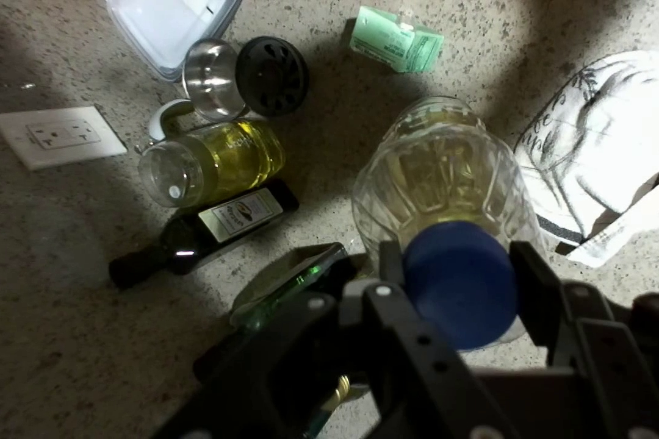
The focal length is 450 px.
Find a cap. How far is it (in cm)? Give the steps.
Location: (459, 293)
Edges: (417, 236), (509, 328)
Apparent size = √((509 - 417)² + (328 - 236)²) = 130 px
Real size ≈ 4.5 cm
Depth = focal length × real size / apparent size = 450 × 4.5 / 130 = 15.6 cm
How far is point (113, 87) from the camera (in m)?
0.59
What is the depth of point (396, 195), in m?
0.21
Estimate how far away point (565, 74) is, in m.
0.48
